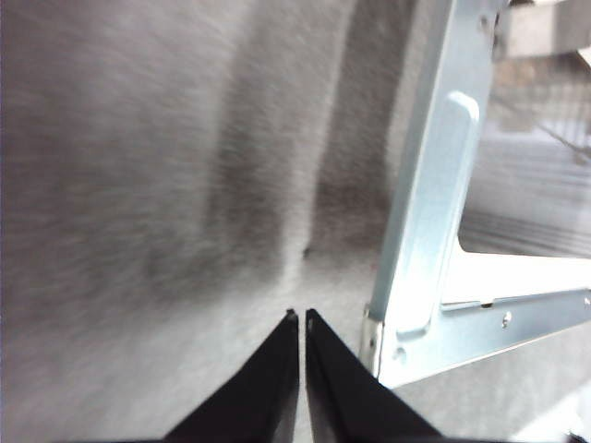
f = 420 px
Operator: How much distance separates the camera from the grey tabletop @ <138, 184>?
Robot: Roughly 109 mm from the viewpoint.
Operator: Which has the lower depth value, point <541, 270> or point <73, 212>?
Robot: The closer one is point <73, 212>.
Operator: If you measured straight from point <541, 270> to the grey tabletop @ <138, 184> with a ruler, what would you get?
Robot: I'd say 184 mm.
Operator: Of point <447, 271> and point <155, 29>, which sits deeper in the scene?
Robot: I think point <447, 271>.
Operator: So which is further, point <210, 264> or point <366, 102>?
Robot: Point <366, 102>, by depth.
Operator: what is distance of point <271, 429> to the camera
Robot: Its depth is about 73 mm.
